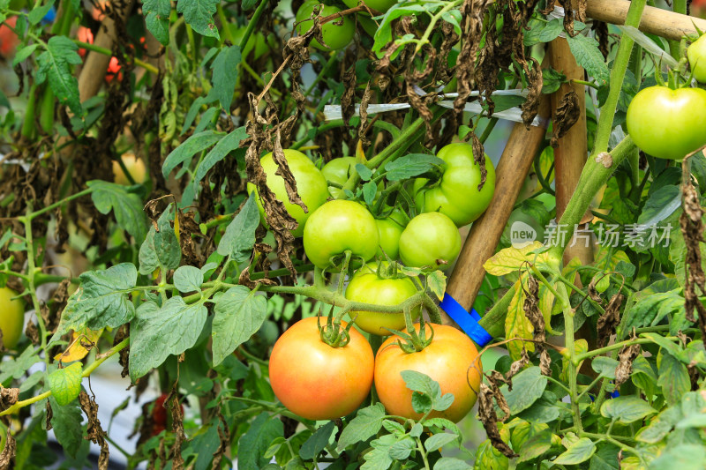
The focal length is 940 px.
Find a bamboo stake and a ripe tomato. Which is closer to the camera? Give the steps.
Bamboo stake: pixel (495, 212), depth ~ 75.4 cm
Ripe tomato: pixel (435, 366), depth ~ 67.0 cm
Comparison: 67.0 < 75.4
Closer to the camera: ripe tomato
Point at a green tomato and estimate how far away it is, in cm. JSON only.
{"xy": [304, 186], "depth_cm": 73.1}
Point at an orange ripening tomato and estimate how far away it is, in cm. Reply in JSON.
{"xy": [320, 372], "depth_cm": 67.6}
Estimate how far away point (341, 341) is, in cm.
69.2
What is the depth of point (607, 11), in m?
0.697
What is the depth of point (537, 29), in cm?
68.5
